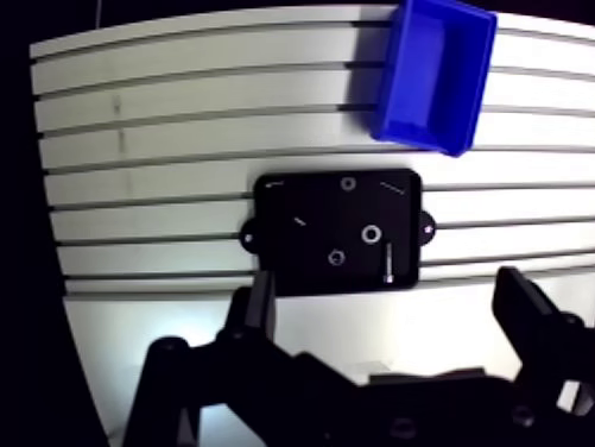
From where this photo was taken, how far away is the nut at (337, 257)? No need to be exact.
Roughly 559 millimetres

Can you tell if the washer at (371, 233) is more than 710 millimetres away from the camera? True or false?
False

How far is the counter at (162, 142) from me, looking through this camera? No need to be exact.
Roughly 528 millimetres

If I'm looking through this camera, how far away is the spot at (426, 184)? No need to be exact.
Roughly 550 millimetres

Estimate the distance from the camera to the spot at (90, 112). No need to be exact.
Roughly 516 millimetres

